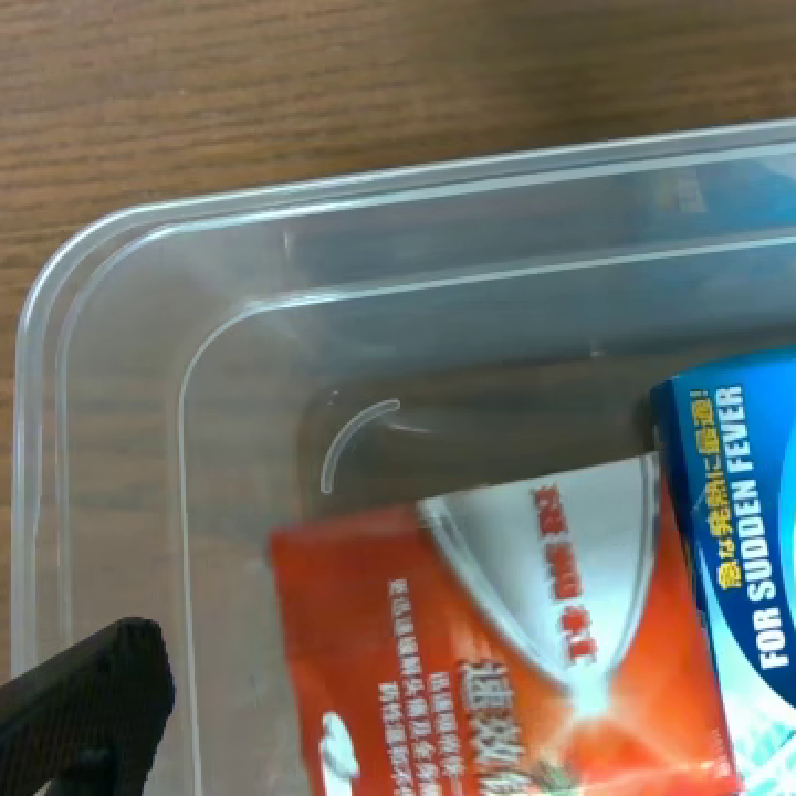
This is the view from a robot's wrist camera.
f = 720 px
what is distance of the container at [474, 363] to the camera
(Unit: cm) 19.0 centimeters
